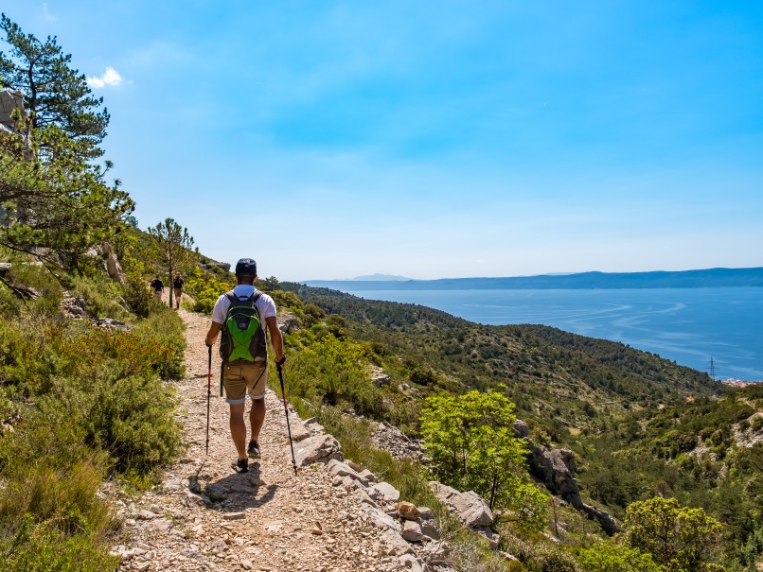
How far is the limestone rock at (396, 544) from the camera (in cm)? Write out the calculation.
Edge pixels: (388, 529), (399, 555)
Physical size ≈ 25.6 cm
Apparent size = √((399 - 388)² + (555 - 529)²) = 28 px
Focal length ≈ 400 px
Distance from the camera = focal length · physical size / apparent size = 400 · 25.6 / 28 = 365.7 cm
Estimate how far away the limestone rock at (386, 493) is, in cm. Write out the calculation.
Edge pixels: (370, 487), (400, 497)
Physical size ≈ 36.8 cm
Apparent size = √((400 - 370)² + (497 - 487)²) = 32 px
Distance from the camera = focal length · physical size / apparent size = 400 · 36.8 / 32 = 460.0 cm
